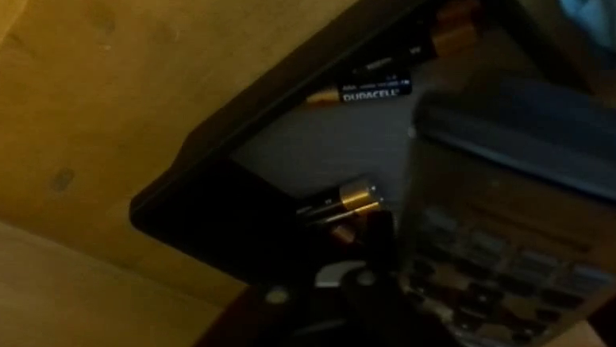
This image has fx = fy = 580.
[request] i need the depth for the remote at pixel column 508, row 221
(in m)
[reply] It's 0.097 m away.
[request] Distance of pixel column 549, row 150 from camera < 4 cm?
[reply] No
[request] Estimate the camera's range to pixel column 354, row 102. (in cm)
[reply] I'd estimate 23.7 cm.
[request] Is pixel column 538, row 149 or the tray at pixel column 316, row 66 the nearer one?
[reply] The nearer one is pixel column 538, row 149.
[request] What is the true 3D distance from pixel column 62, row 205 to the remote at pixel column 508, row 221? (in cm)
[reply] Roughly 26.6 cm in a straight line.
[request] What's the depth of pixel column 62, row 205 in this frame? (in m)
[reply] Its depth is about 0.312 m.
